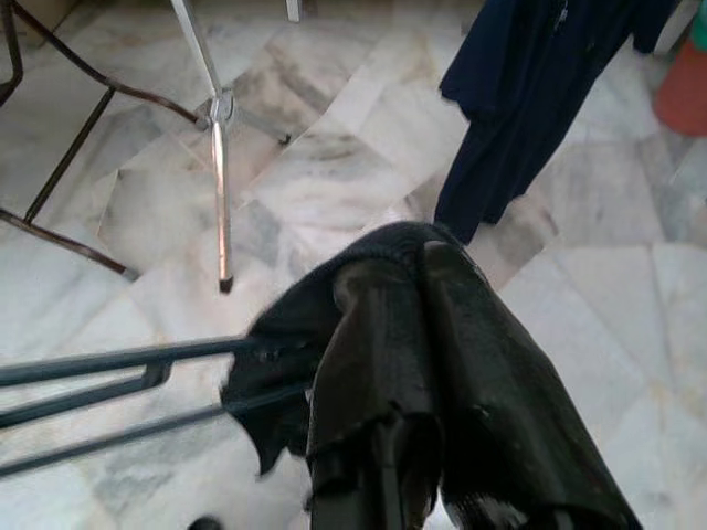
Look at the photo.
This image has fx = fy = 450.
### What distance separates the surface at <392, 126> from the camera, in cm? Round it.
About 116 centimeters

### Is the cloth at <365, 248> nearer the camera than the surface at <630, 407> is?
Yes

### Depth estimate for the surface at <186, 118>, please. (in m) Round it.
About 1.19 meters

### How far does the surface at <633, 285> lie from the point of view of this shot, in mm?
About 930 millimeters

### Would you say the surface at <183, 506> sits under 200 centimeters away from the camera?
Yes

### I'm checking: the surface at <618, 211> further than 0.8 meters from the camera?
Yes

